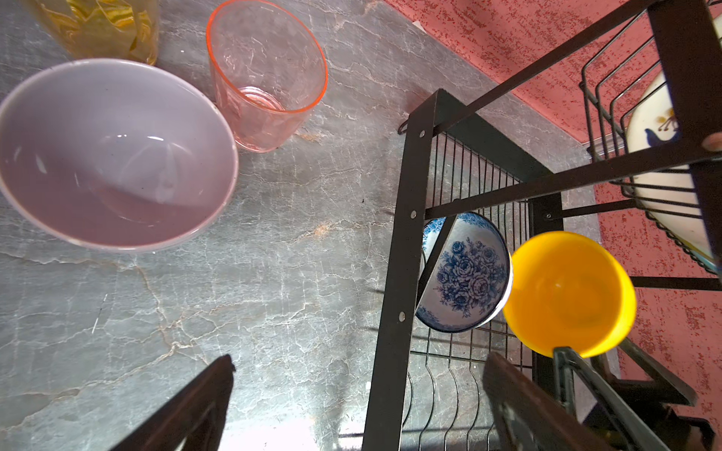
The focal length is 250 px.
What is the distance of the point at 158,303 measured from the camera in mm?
198

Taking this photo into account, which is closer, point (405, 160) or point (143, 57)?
point (143, 57)

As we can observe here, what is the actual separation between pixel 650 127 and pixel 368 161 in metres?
0.240

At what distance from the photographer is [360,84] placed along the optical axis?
0.336 m

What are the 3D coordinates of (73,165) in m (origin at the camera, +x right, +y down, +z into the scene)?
(-0.206, -0.040, 0.183)

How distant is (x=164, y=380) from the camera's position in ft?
0.629

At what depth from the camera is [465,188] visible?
0.400 meters

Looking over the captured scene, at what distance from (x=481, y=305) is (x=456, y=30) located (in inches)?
17.64

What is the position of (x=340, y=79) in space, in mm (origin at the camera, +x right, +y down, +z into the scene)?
(-23, -171, 322)

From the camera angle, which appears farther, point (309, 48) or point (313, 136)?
point (313, 136)

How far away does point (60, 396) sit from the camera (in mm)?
166

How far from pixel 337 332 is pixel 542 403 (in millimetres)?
216

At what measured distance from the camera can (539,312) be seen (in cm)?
24.9

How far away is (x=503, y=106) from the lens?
0.505m

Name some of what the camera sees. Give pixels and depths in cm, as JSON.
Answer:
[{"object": "dish rack", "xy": [392, 273], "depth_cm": 26.2}, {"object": "lilac bowl", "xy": [109, 156], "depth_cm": 19.9}]

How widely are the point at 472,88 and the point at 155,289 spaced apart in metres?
0.531

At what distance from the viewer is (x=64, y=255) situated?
0.584 feet

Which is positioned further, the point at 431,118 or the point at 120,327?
the point at 431,118
